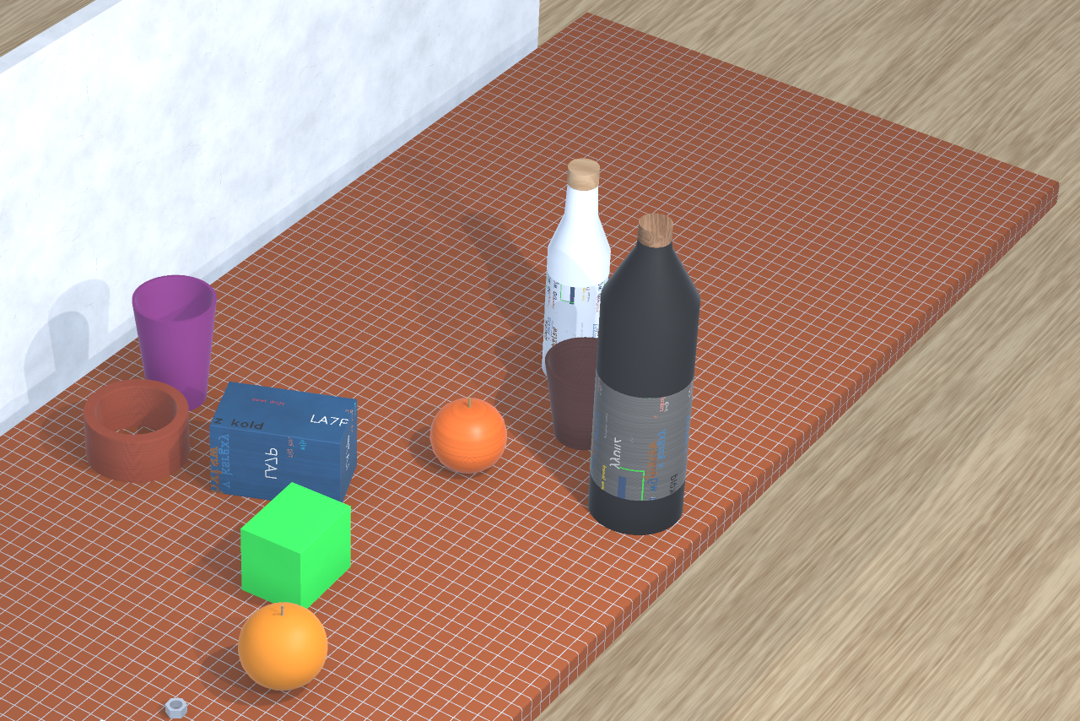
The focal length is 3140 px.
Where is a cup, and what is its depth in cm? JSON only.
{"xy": [176, 333], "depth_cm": 291.8}
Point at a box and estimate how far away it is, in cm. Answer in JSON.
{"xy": [282, 441], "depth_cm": 283.9}
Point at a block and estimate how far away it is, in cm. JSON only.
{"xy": [295, 546], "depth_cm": 271.8}
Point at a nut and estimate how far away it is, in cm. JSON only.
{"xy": [175, 704], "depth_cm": 264.7}
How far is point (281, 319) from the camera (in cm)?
311.6
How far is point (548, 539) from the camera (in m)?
2.852
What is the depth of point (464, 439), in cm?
288.4
